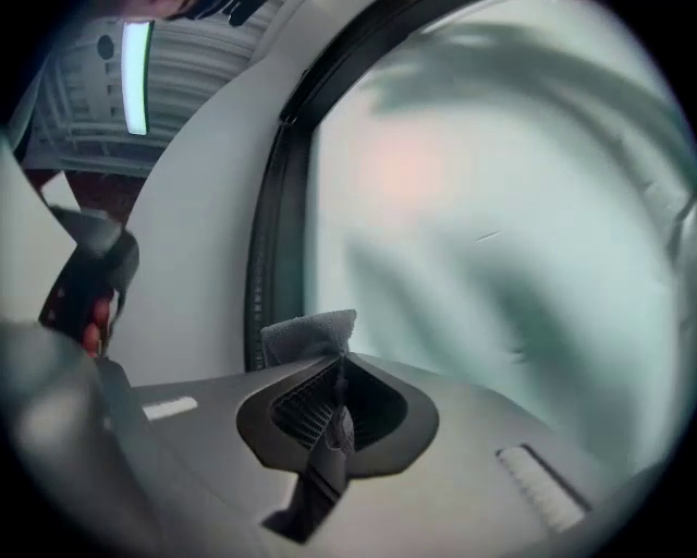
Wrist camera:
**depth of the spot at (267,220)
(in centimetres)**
~27.5 cm.

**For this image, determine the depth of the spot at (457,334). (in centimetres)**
~10.3 cm.

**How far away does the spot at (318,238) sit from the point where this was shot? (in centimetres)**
~27.0 cm.

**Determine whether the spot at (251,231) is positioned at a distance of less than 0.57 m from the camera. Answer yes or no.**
Yes.

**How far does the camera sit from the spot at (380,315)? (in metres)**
~0.158 m.

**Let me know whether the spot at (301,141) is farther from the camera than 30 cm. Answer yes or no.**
Yes.

